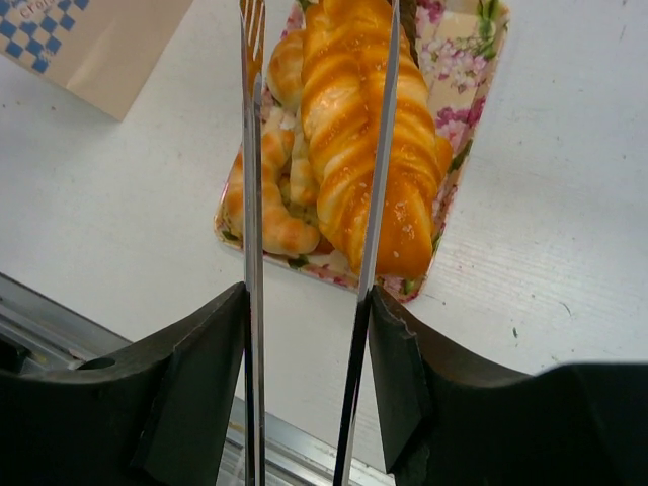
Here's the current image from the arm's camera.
Q1. farther from camera: the spot at pixel (414, 110) than the spot at pixel (60, 352)? True or false?
A1. false

Q2. Is the spot at pixel (563, 90) in excess of 50 cm from the lens? True or false?
A2. false

Q3. Depth of the spot at pixel (186, 15) from the viewer? In cm, please.
A3. 46.0 cm

Q4. depth from camera for the spot at pixel (309, 109)
In cm, please.
A4. 28.4 cm

Q5. What's the as-the-crow-flies distance from the spot at pixel (414, 110) to the spot at pixel (201, 20)? In cm, please.
A5. 31.8 cm

